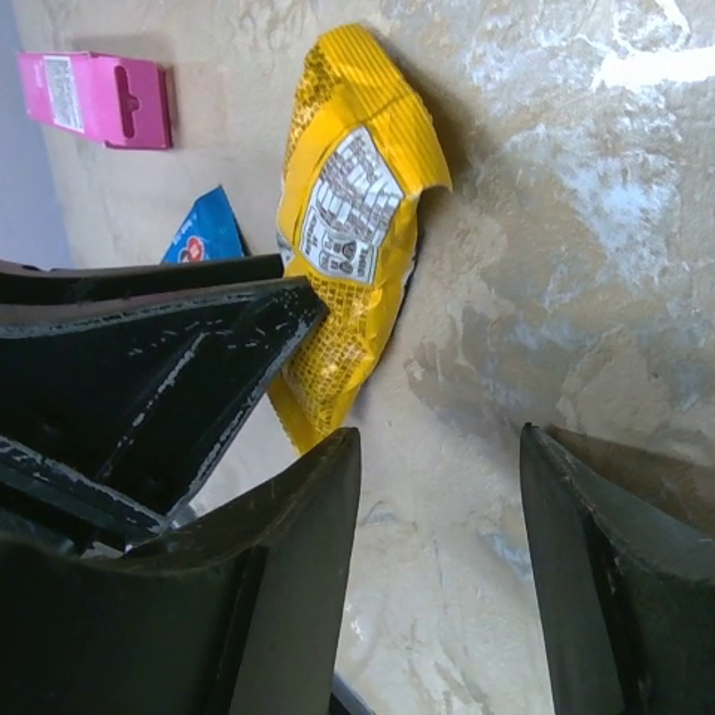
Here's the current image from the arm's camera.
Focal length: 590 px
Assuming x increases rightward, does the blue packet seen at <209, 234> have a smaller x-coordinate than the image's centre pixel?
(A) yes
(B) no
A
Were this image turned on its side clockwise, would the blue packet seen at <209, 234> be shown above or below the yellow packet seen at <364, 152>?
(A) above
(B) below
A
